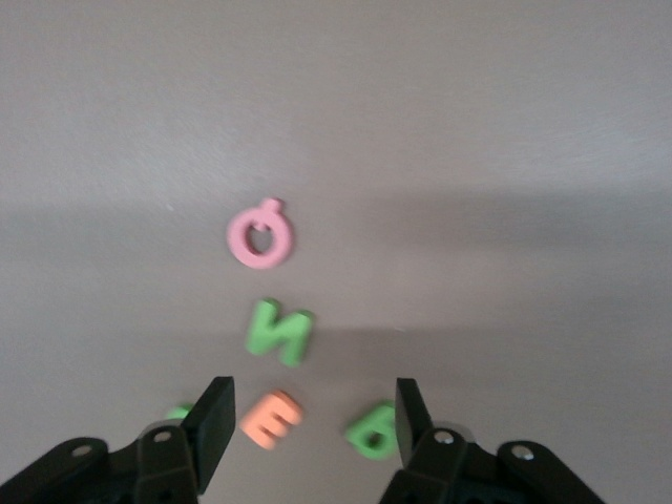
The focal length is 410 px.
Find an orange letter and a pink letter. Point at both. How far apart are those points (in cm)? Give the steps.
Orange letter: at (273, 418), depth ≈ 23.5 cm
Pink letter: at (258, 236), depth ≈ 22.6 cm
Difference in the image plane ≈ 10.5 cm
Depth difference = 23.5 − 22.6 = 0.9 cm
Distance = √(difference in the image plane² + depth difference²) = √(10.5² + 0.9²) = 10.5 cm
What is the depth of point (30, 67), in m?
0.220
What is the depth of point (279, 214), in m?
0.221
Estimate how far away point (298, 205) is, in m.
0.222
